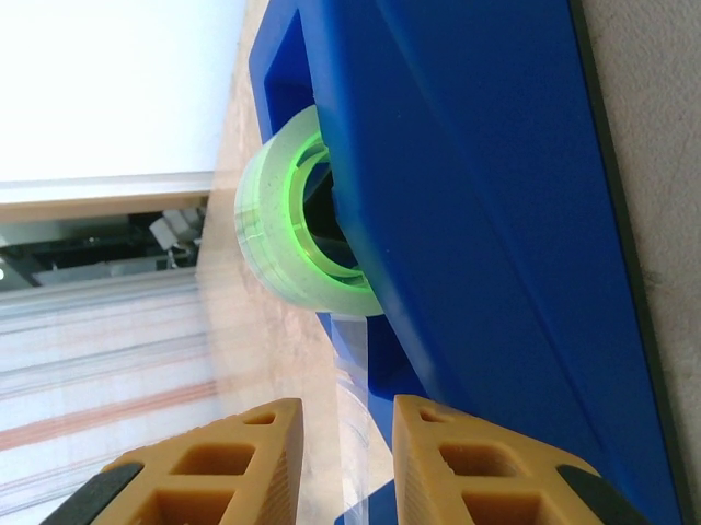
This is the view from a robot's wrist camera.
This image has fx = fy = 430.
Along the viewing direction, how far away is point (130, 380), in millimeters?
Somewhere near 860 mm.
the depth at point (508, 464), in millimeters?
Estimated at 68 mm.
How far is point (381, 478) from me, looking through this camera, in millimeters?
It's 239 mm away.
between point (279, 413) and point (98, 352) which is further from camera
Point (98, 352), I'd say.
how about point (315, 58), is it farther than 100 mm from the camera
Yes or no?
no
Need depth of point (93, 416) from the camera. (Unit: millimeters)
That's 816 mm.
